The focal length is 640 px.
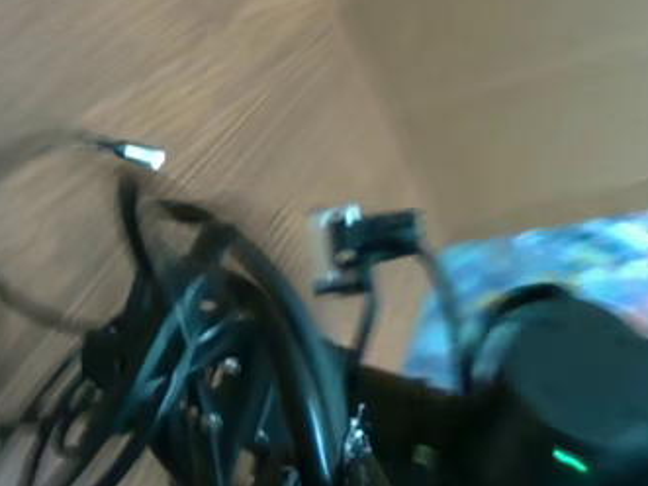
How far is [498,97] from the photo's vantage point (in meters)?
0.80

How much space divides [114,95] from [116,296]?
14.0cm

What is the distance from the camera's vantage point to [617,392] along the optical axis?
21.0 cm

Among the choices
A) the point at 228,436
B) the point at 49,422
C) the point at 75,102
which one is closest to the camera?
the point at 228,436

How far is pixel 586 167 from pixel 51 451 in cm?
71.6

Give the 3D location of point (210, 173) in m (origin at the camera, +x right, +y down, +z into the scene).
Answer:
(-0.091, -0.056, 0.512)

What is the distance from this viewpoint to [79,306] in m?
0.39

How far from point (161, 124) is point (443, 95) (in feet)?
1.50

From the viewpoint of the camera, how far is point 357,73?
2.550ft

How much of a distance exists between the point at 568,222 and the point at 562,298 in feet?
2.32

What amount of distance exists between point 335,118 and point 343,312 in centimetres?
21.9

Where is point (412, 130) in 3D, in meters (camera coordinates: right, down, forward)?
(0.120, -0.153, 0.866)

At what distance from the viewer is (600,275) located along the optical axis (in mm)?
963

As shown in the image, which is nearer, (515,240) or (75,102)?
(75,102)

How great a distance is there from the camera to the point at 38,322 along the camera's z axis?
1.183 feet

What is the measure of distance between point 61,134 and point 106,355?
0.18m

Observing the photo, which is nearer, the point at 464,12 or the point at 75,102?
the point at 75,102

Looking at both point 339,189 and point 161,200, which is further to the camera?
point 339,189

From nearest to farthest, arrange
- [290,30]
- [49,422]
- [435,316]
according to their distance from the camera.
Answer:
[49,422], [290,30], [435,316]

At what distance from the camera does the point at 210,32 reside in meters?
0.55

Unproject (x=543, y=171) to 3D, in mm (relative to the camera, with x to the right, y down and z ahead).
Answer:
(293, -96, 846)

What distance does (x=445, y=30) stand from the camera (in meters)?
0.78

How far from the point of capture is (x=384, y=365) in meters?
0.70
